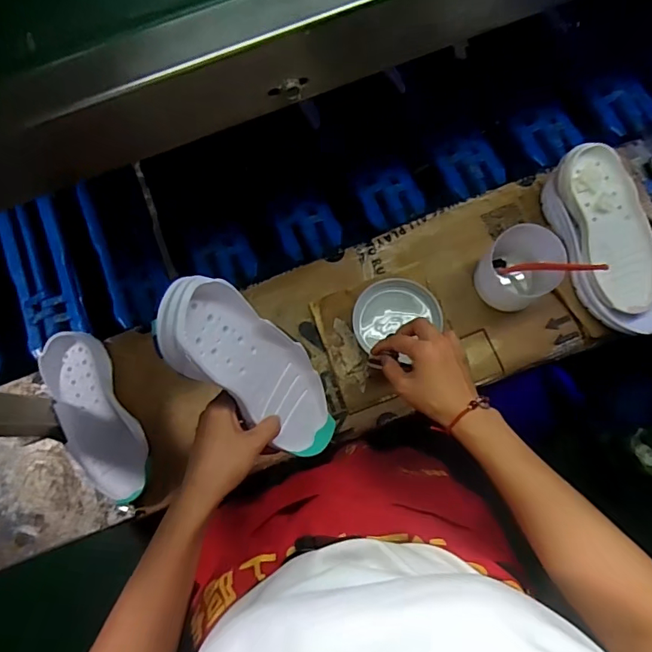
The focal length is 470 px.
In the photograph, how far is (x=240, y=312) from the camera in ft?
1.389

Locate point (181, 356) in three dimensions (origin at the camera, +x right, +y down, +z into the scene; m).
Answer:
(-0.112, 0.023, 0.362)

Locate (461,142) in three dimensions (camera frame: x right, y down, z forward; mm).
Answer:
(223, -303, 771)

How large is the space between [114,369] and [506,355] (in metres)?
0.546

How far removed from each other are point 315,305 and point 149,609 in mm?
411

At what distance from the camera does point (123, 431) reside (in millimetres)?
610

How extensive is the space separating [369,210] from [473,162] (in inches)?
7.59

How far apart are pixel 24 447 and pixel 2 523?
0.100m

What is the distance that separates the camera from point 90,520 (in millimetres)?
630

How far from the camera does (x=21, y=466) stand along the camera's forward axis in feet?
2.158

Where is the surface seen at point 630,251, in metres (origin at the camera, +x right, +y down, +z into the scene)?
(0.409, -0.100, 0.627)

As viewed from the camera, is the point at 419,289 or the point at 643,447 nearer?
the point at 419,289

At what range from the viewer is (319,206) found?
2.431ft

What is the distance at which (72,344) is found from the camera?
2.111ft

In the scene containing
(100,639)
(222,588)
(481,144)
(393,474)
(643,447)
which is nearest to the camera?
(100,639)

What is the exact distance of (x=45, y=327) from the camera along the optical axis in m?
0.731

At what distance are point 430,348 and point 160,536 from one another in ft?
0.972

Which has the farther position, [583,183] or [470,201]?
[470,201]

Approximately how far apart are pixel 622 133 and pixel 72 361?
92.7 centimetres

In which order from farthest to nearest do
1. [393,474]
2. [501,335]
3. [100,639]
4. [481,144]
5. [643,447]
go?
1. [643,447]
2. [481,144]
3. [501,335]
4. [393,474]
5. [100,639]

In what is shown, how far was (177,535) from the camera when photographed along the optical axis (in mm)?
373

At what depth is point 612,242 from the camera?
63.2cm

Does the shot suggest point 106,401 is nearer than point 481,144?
Yes
